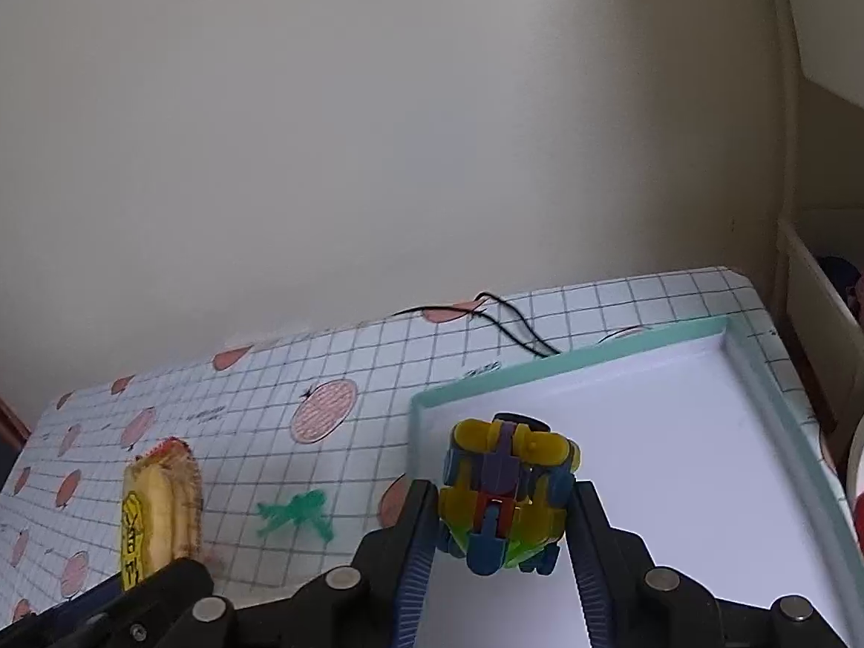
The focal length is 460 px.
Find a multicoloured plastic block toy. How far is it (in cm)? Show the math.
Location: (507, 470)
Opposite edges: (443, 482), (566, 509)
Size in pixels = √((566 − 443)² + (509 − 482)²) = 126 px
Real size ≈ 3.2 cm
Distance = focal length × real size / size in pixels = 460 × 3.2 / 126 = 11.7 cm
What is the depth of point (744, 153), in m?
0.359
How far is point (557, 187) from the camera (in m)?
0.413
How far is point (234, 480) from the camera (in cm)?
34.8
